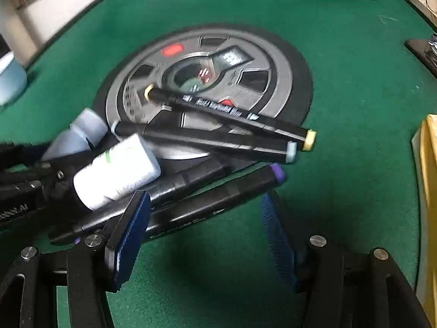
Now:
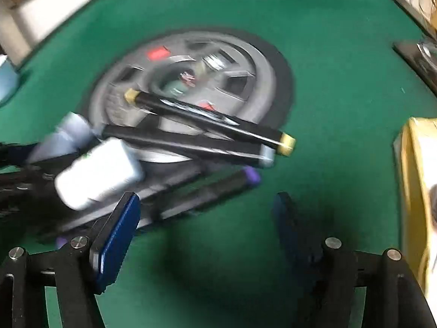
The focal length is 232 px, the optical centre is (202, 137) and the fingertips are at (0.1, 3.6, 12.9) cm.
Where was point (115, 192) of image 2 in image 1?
[133, 189]
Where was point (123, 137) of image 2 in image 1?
[141, 134]
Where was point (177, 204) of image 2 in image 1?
[198, 200]
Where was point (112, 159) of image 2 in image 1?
[131, 156]
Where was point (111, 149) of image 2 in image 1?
[130, 145]
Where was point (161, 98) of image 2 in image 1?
[179, 95]
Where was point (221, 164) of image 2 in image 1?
[244, 160]
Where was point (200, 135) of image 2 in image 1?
[221, 131]
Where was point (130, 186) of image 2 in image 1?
[148, 183]
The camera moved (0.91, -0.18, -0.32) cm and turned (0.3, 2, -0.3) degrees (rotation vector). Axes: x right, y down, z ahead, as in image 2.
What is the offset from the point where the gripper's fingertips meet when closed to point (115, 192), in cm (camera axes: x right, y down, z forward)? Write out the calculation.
In image 1: (133, 189)
Lens distortion: too large to triangulate
Depth by eye ≈ 13.8 cm
Right of the camera ≈ -5.5 cm
Down from the camera ≈ 3.5 cm
Offset = (right, down, depth) - fingertips = (-5.5, 3.5, 13.8) - (0.1, 3.6, 12.9) = (-5.6, -0.1, 0.9) cm
Between the fingers? no
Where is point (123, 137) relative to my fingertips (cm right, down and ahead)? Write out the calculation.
In image 1: (141, 134)
Lens distortion: small
Without the rotation = (141, 134) rotated by (-0.3, -2, 0.3) degrees = (132, 135)
Disparity in x = 132 - 123 = 9 px, too small to triangulate
Depth by eye ≈ 16.7 cm
Right of the camera ≈ -5.9 cm
Down from the camera ≈ 0.0 cm
Offset = (right, down, depth) - fingertips = (-5.9, 0.0, 16.7) - (0.1, 3.6, 12.9) = (-6.0, -3.6, 3.8) cm
Between the fingers? no
